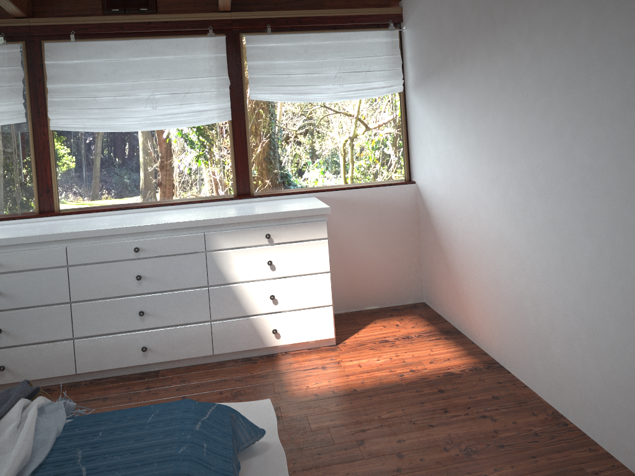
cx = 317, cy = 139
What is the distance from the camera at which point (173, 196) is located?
3.90m

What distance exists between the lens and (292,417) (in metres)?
2.60

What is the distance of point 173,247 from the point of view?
3208 mm

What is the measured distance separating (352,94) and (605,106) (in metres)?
2.17

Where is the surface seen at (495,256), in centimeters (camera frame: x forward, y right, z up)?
(298, 98, -64)

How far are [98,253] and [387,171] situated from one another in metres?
2.13

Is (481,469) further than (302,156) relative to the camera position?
No

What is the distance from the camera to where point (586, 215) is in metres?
2.20

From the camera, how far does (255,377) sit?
305 centimetres

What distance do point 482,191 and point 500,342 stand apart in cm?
83

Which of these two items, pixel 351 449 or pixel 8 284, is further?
pixel 8 284

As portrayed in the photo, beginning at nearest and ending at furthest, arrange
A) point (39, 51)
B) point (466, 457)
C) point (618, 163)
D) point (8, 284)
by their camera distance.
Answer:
point (618, 163)
point (466, 457)
point (8, 284)
point (39, 51)

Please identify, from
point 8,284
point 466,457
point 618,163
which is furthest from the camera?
point 8,284

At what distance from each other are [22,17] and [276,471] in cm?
319

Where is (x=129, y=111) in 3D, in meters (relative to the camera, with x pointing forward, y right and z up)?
(3.74, -1.30, 0.20)

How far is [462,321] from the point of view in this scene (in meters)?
3.45

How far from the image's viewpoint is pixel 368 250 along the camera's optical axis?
4.04 meters

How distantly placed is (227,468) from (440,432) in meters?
1.01

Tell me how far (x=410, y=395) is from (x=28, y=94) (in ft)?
10.1

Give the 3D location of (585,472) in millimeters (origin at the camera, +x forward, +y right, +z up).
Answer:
(2058, 1020, -1266)

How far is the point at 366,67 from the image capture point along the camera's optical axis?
4.06 meters

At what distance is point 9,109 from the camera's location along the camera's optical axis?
142 inches

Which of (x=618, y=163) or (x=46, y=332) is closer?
(x=618, y=163)
